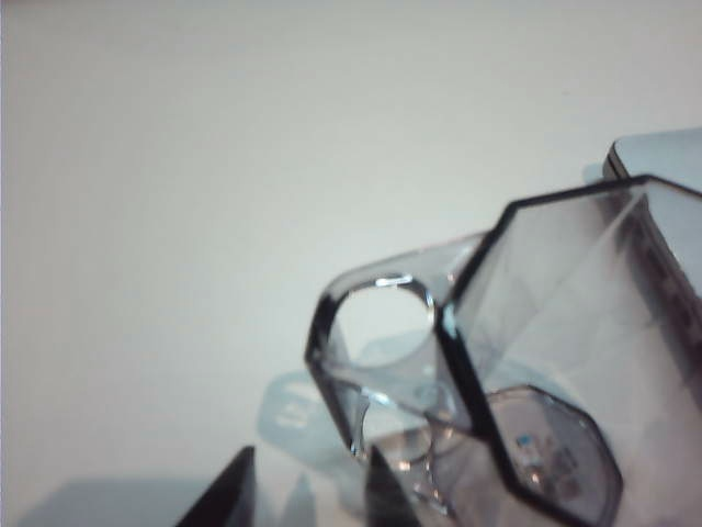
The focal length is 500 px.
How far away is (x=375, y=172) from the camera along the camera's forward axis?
25.1 centimetres

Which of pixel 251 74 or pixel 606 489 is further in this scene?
pixel 251 74

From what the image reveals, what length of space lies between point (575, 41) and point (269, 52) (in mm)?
189

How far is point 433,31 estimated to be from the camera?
1.047ft

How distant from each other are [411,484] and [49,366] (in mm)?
147

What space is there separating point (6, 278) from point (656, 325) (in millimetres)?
277

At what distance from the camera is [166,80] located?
0.30 metres

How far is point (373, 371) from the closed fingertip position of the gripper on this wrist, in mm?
91

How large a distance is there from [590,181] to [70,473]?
9.90 inches

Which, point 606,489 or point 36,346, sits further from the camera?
point 36,346

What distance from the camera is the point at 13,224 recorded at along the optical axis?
0.786ft

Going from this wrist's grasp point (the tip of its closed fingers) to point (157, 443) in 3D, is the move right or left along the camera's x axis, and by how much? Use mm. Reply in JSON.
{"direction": "left", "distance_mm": 64}

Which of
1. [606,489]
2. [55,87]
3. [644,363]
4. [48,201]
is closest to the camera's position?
[606,489]

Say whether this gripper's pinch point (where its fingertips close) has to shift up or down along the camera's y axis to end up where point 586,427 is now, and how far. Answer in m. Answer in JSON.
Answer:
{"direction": "down", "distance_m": 0.020}

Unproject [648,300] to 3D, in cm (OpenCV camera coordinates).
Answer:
(11.9, 1.5, 20.6)

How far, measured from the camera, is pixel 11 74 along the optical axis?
308 millimetres

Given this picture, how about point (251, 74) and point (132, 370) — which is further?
point (251, 74)

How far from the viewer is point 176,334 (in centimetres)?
20.4

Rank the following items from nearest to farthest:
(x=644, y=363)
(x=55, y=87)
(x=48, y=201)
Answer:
(x=644, y=363)
(x=48, y=201)
(x=55, y=87)

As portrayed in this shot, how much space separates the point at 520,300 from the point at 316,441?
10.0 cm

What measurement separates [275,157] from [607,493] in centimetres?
20.5

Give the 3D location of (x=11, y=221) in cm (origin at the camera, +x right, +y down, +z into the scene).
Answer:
(-16.8, -2.1, 24.1)

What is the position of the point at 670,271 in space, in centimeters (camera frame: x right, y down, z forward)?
(12.2, 0.3, 19.8)

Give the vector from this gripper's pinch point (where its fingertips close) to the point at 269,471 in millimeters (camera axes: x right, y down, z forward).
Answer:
(-22, 34, 79)

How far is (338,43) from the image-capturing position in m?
0.32

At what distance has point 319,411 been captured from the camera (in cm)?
18.5

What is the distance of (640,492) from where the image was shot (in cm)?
16.6
